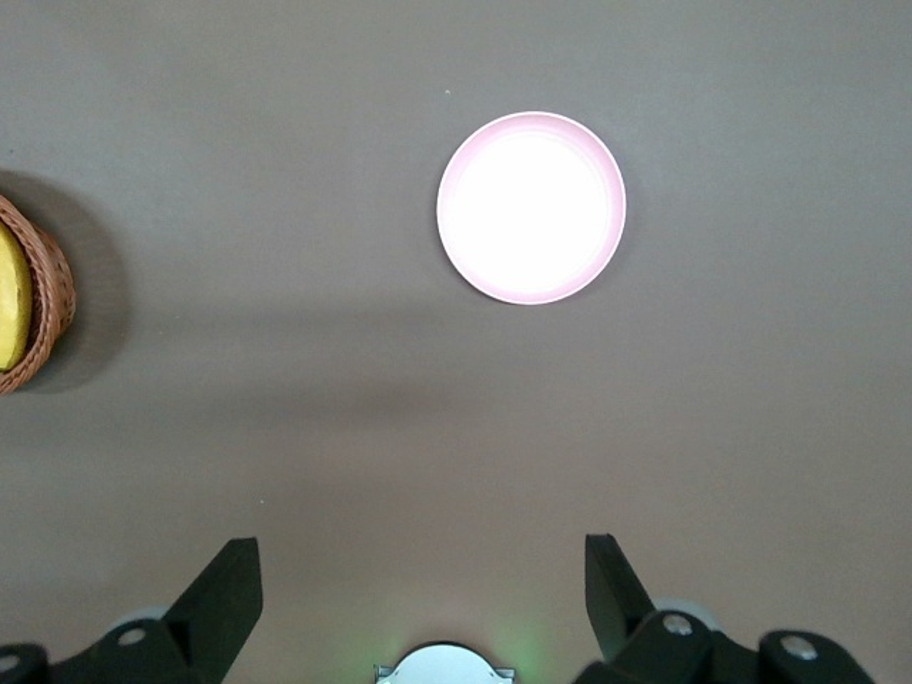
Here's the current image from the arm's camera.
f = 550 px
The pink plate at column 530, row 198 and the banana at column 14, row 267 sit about 22 inches from each other.
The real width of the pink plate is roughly 8 inches.
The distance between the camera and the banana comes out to 23 inches.
